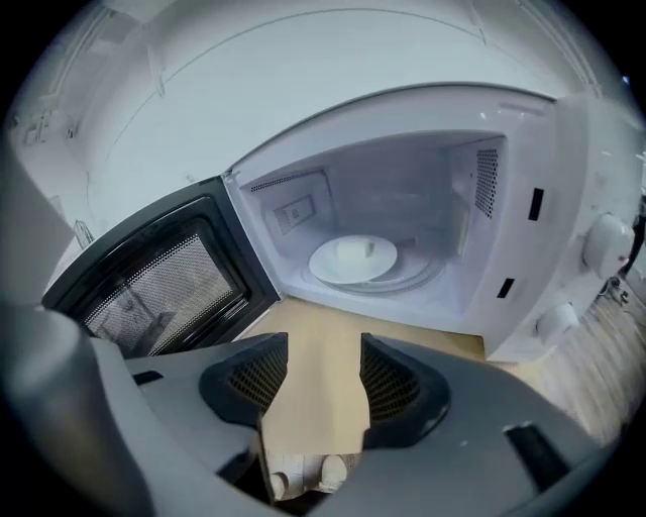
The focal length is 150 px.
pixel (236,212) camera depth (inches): 7.9
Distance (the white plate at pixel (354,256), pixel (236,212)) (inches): 7.8
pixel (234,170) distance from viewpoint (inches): 6.4
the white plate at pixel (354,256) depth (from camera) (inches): 10.1
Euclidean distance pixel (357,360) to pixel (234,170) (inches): 11.4
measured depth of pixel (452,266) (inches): 7.7
